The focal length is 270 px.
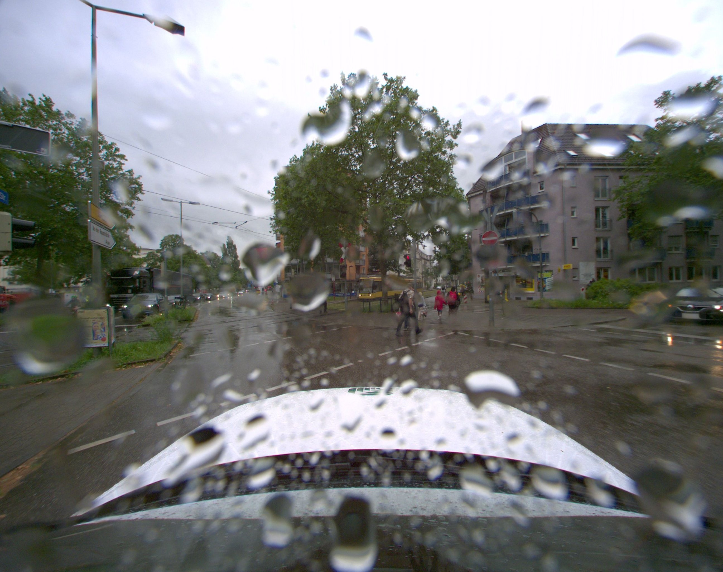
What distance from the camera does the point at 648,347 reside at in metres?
6.38

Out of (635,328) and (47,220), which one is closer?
(635,328)

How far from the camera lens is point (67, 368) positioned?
18.6 feet

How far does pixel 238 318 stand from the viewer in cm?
3255

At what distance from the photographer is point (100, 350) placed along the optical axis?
6251 mm

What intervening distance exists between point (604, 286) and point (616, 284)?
747 millimetres

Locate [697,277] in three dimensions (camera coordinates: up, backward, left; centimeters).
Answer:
(49, -2056, -2517)

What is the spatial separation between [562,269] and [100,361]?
29940 mm

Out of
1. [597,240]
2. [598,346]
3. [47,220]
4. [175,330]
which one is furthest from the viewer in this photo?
[597,240]

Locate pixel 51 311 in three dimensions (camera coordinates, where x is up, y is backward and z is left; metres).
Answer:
(-2.12, -21.56, 25.10)

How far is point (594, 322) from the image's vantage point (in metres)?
10.2

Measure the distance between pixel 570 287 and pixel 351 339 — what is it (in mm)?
24588

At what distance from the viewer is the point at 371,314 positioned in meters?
16.8

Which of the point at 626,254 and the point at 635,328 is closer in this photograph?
the point at 635,328

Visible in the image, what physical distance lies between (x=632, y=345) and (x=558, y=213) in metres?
22.2

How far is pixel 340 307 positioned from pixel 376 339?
15.2 m

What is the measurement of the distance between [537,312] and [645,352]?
31.1 feet

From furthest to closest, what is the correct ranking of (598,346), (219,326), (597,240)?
(597,240) > (219,326) > (598,346)

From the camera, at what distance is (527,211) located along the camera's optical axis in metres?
9.88

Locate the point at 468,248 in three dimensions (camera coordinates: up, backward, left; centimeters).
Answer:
(140, -1080, -408)

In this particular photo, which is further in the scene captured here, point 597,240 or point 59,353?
point 597,240

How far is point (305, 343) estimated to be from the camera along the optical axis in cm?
816

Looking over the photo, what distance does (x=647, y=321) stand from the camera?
1072 cm
